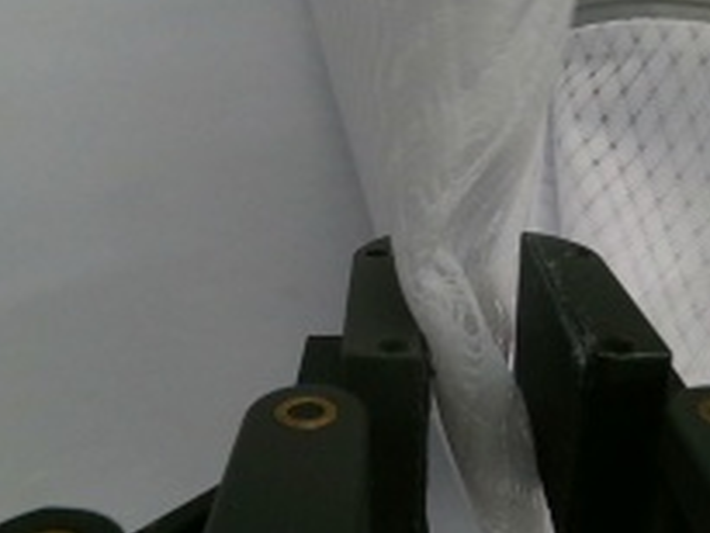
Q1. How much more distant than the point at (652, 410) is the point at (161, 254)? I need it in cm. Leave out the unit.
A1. 7

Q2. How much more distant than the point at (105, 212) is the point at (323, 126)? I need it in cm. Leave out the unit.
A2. 3

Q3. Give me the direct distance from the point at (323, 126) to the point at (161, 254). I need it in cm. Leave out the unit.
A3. 5

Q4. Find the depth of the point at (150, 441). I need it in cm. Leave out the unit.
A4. 13

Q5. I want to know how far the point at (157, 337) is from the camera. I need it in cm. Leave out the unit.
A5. 14

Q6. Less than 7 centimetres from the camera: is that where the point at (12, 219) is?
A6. no

